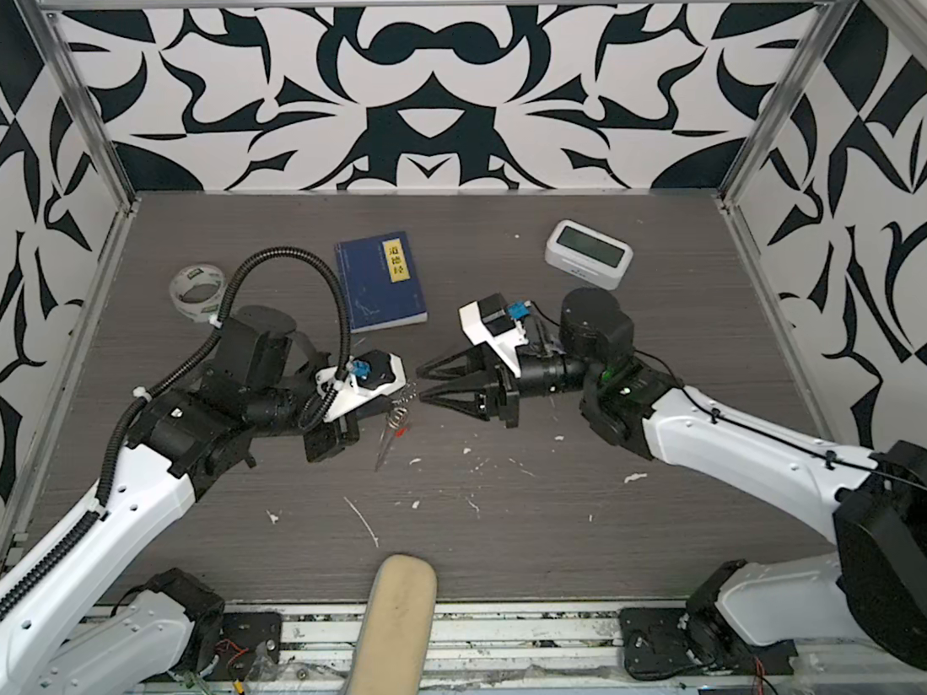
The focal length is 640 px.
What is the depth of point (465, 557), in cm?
82.2
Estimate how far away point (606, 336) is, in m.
0.610
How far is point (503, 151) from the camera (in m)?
1.199
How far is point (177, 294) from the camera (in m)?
1.050
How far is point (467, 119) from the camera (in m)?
1.144
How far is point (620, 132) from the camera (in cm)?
118.3
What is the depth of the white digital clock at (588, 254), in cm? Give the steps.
Real size ≈ 14.6 cm
Opposite edges: (545, 239), (630, 268)
Size in the image = √((630 - 545)² + (268 - 239)²) = 90 px
Depth = focal length × real size / size in the image = 640 × 14.6 / 90 = 103.8 cm
